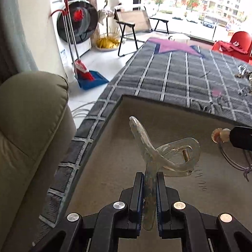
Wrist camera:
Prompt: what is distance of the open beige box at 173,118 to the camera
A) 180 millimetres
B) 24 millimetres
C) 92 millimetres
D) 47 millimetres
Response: A

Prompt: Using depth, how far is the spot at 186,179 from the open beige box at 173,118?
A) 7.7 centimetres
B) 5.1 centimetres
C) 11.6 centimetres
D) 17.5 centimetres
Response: A

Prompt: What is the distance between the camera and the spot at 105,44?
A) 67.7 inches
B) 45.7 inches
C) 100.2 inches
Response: A

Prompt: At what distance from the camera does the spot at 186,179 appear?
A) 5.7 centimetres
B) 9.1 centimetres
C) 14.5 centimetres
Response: C

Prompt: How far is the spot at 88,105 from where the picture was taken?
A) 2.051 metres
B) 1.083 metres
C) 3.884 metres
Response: B

